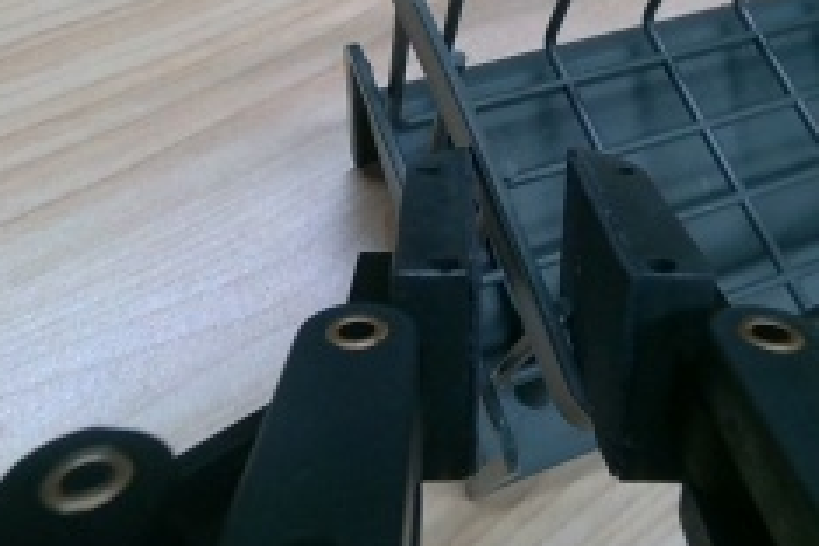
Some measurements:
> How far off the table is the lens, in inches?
The camera is 7.6 inches above the table.
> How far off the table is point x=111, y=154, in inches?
Measured up from the table, point x=111, y=154 is at 0.0 inches.
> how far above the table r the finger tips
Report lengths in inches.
The fingertips are 3.5 inches off the table.
